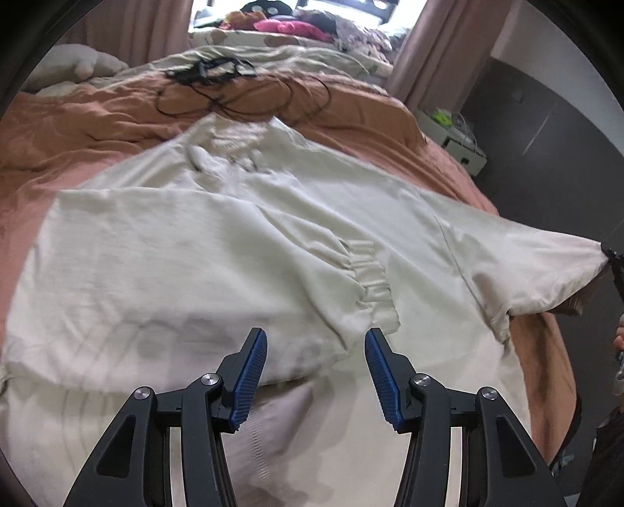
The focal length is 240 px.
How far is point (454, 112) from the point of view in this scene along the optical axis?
1.20 meters

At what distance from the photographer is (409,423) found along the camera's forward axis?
6.0 cm

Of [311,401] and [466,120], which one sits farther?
[466,120]

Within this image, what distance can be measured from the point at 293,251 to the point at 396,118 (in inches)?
21.66

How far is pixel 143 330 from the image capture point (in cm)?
16.6

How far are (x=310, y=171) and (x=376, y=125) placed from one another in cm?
29.9

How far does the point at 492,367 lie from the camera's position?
22.0 centimetres

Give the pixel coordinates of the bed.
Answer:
(78,129)

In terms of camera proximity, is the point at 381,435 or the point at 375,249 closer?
the point at 381,435

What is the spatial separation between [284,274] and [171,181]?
0.711 feet

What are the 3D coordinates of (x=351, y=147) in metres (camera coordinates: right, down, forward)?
(0.078, -0.257, 0.448)

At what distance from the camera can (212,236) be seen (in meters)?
0.24

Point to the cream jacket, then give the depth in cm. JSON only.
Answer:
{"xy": [203, 249], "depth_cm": 22.6}

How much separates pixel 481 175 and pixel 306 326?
167.0 centimetres

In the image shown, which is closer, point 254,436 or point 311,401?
point 254,436

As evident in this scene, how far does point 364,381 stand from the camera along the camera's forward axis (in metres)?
0.20

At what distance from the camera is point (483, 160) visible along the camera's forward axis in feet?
3.66

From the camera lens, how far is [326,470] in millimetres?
143

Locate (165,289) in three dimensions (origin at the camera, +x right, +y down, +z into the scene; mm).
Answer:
(-138, 18, 192)
